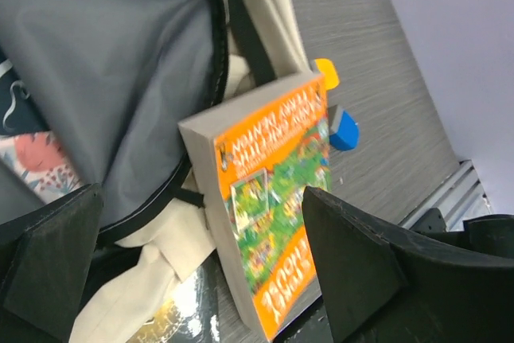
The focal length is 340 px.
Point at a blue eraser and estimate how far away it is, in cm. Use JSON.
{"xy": [344, 131], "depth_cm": 43.8}
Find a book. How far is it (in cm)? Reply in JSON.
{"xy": [255, 139], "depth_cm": 25.7}
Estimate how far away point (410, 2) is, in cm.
65.0
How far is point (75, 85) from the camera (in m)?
0.20
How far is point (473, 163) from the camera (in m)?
0.67
